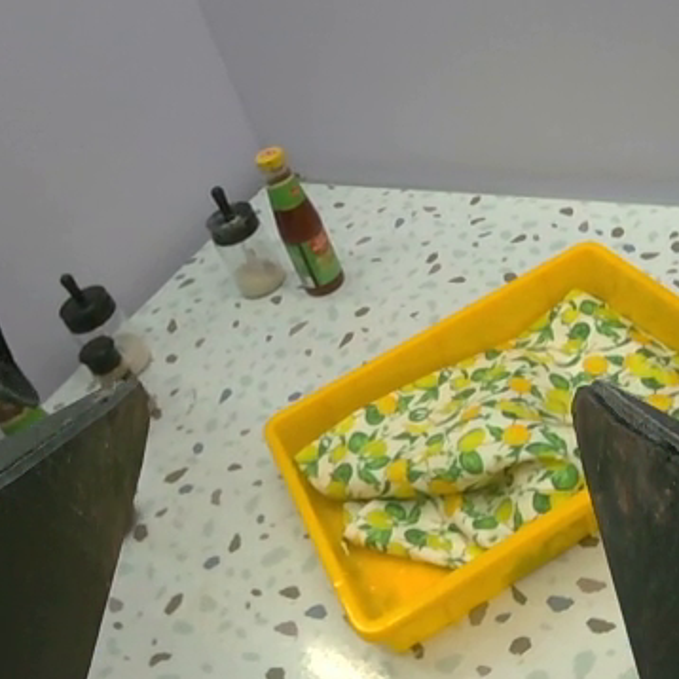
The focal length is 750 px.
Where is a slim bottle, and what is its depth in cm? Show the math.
Position in the image: (300, 226)
Edges: (266, 148), (329, 293)
Span in the image = sqrt((329 - 266)**2 + (293 - 148)**2) = 158 px
True span ~ 19.0 cm
Depth = focal length * true span / span in the image = 750 * 19.0 / 158 = 90.2 cm
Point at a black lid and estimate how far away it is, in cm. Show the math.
Position in the image: (90, 308)
Edges: (63, 303), (115, 306)
Span in the image = sqrt((115 - 63)**2 + (306 - 303)**2) = 52 px
True span ~ 6.0 cm
Depth = focal length * true span / span in the image = 750 * 6.0 / 52 = 86.5 cm
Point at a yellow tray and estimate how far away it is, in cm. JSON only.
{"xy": [418, 600], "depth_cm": 50.6}
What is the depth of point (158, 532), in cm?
71.2
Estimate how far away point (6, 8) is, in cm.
86.0
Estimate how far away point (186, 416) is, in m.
0.83
